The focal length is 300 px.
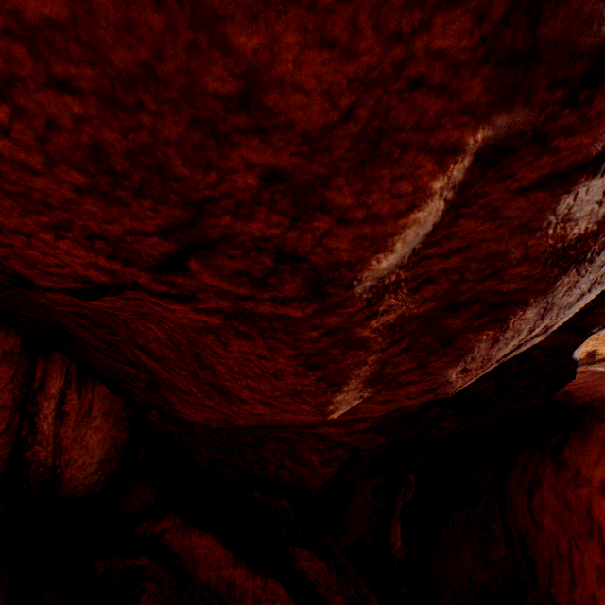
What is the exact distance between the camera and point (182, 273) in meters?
2.04

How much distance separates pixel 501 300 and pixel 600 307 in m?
3.91

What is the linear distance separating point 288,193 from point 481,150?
1052mm

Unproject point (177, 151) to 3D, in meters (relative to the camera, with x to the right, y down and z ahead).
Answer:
(-0.58, -0.70, 1.41)

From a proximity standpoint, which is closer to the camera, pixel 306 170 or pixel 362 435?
pixel 306 170

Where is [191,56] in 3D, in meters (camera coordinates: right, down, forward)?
(-0.44, -0.98, 1.20)

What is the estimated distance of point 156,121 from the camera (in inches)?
52.2

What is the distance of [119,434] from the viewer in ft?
21.0

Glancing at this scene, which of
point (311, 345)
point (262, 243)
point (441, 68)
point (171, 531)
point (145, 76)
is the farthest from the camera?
point (171, 531)

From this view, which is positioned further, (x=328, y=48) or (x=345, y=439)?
(x=345, y=439)

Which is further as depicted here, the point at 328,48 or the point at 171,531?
the point at 171,531

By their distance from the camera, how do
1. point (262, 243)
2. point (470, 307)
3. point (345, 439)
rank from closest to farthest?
point (262, 243) < point (470, 307) < point (345, 439)

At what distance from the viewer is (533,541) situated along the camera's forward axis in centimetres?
580

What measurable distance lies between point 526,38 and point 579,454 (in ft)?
24.2

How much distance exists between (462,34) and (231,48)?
3.16 feet

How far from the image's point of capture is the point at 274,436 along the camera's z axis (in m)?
5.48

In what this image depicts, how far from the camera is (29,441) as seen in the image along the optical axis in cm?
552

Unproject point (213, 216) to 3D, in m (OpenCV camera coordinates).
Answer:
(-0.50, -0.48, 1.68)

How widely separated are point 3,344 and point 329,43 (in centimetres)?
701

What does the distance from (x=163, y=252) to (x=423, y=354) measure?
8.54 feet

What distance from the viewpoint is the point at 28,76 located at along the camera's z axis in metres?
1.25

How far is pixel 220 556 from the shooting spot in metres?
5.18

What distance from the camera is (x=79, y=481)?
5.99 m
